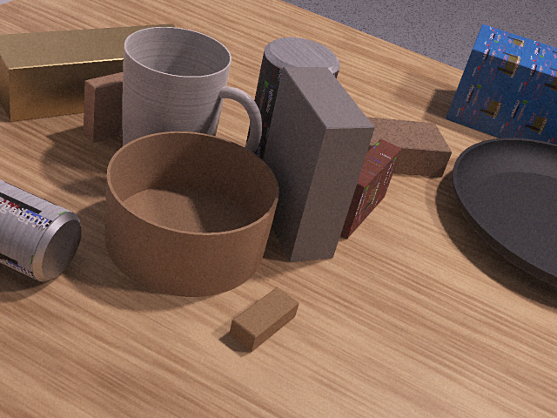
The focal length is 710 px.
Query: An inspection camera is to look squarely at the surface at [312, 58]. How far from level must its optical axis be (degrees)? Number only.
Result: 90
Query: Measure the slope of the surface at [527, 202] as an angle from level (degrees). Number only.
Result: 0
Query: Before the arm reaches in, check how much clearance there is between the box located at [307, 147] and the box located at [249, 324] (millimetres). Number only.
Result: 48
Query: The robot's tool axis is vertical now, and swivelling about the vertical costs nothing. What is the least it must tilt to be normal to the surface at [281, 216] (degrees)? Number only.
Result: 90
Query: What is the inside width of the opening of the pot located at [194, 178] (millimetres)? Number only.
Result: 125
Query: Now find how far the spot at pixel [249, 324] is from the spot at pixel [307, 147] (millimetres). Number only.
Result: 137
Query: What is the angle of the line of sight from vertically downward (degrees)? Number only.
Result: 53
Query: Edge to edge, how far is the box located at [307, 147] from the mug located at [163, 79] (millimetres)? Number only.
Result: 5
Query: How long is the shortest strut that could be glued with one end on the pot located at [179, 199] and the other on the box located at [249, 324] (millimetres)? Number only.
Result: 27
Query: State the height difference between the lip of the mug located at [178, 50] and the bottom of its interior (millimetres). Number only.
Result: 105
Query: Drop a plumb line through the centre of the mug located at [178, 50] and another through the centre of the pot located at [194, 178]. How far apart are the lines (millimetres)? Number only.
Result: 111
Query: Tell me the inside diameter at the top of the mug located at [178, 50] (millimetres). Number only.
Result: 86
